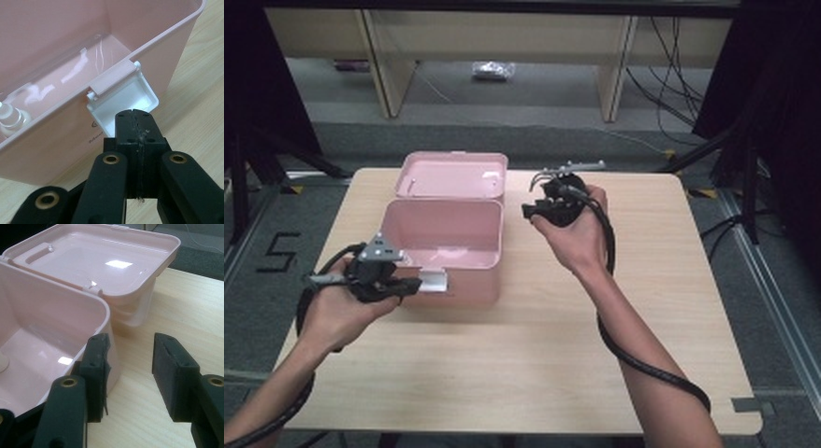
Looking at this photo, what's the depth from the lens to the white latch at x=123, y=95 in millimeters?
142 mm.
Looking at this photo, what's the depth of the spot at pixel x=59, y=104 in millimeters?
118 mm.
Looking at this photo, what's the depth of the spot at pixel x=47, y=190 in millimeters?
61 mm.
